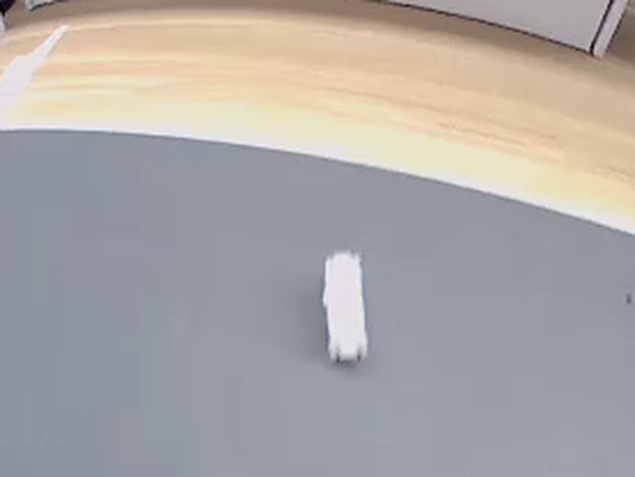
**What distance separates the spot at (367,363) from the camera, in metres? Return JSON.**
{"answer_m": 0.203}

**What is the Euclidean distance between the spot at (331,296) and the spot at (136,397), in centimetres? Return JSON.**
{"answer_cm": 7.5}

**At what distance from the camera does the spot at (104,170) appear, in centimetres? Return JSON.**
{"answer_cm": 25.0}

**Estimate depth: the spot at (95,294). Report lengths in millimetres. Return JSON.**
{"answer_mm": 224}

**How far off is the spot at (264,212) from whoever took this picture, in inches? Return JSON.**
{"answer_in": 9.1}

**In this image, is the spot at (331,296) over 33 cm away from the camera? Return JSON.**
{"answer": false}

